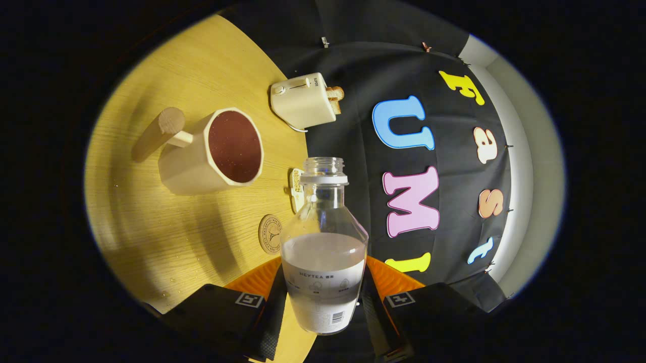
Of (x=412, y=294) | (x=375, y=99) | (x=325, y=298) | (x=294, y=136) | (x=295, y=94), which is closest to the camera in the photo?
(x=412, y=294)

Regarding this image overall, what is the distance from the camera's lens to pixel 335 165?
10.1 cm

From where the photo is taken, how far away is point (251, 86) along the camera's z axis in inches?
12.82

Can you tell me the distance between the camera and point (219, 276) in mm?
150

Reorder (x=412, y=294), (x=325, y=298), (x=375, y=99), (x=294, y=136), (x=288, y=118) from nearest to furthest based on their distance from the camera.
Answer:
(x=412, y=294), (x=325, y=298), (x=288, y=118), (x=294, y=136), (x=375, y=99)

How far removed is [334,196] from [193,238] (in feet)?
0.60

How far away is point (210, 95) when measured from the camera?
0.19 metres

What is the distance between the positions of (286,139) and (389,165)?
18.21 inches

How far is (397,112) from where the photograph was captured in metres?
0.67

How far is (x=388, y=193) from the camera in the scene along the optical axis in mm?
722

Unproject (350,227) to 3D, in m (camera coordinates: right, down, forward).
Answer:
(0.014, 0.029, 0.100)

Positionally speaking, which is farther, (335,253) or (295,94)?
(295,94)

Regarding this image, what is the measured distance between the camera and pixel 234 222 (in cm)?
22.2

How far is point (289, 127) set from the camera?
21.95 inches

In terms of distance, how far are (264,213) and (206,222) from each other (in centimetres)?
13.4

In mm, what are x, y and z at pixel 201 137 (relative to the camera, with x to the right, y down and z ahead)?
(-86, -39, 84)

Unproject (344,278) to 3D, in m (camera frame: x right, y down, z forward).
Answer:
(0.010, 0.064, 0.087)

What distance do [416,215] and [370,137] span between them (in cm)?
48.0

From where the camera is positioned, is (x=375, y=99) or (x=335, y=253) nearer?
(x=335, y=253)

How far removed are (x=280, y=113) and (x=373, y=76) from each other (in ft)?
2.10

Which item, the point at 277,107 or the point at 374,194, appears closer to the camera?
the point at 277,107

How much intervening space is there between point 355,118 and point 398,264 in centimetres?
89.6

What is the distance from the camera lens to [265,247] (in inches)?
10.33
